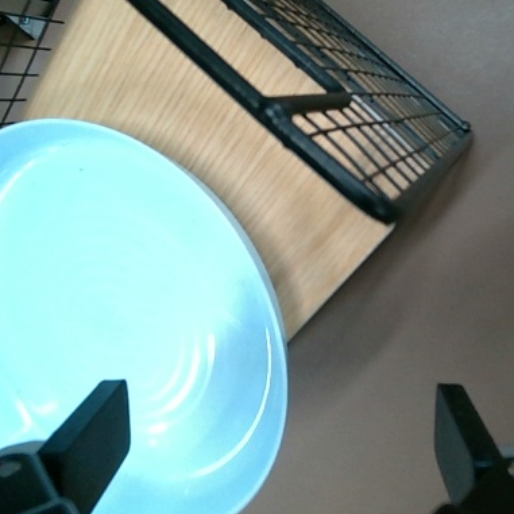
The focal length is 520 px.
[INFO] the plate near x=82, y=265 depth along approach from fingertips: 0.072 m
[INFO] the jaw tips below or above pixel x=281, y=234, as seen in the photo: Below
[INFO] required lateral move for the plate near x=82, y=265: Left
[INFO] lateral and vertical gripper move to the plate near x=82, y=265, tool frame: Left: 0.095 m; up: 0.026 m
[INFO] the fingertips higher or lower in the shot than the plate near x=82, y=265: Lower
